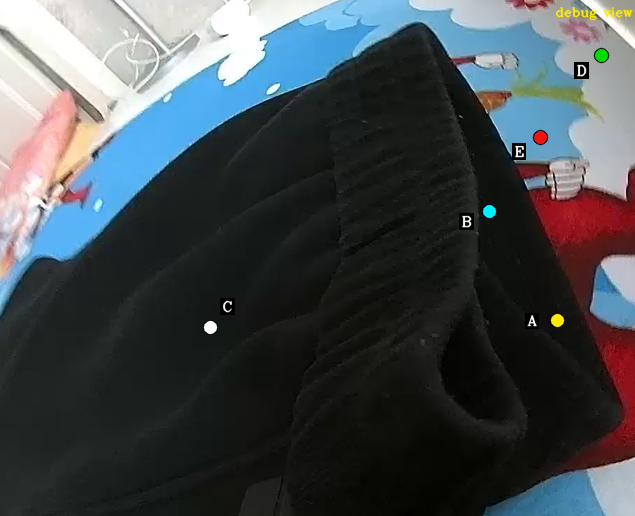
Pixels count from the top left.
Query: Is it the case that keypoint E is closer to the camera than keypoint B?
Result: No
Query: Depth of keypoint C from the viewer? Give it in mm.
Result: Roughly 172 mm from the viewpoint.
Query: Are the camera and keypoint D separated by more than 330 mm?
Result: No
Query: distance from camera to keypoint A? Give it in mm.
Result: I'd estimate 121 mm.
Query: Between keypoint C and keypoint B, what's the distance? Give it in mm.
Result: About 117 mm, straight-line.
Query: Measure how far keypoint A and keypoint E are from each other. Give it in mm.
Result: Looks like 93 mm.
